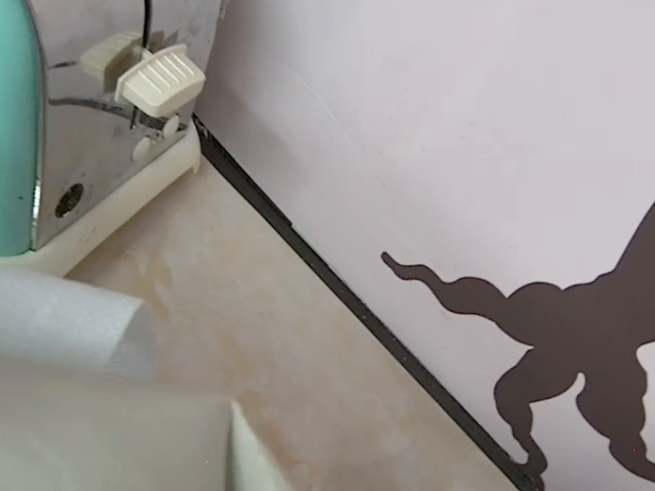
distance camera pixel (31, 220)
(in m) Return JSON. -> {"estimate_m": 0.318}
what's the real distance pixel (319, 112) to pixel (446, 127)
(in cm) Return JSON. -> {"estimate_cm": 10.0}
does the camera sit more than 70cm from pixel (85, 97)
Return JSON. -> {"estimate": false}
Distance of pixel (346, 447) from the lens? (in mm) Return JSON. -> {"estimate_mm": 386}
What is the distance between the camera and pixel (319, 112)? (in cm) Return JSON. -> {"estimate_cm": 46.5}
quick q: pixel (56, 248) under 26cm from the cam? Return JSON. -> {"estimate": false}
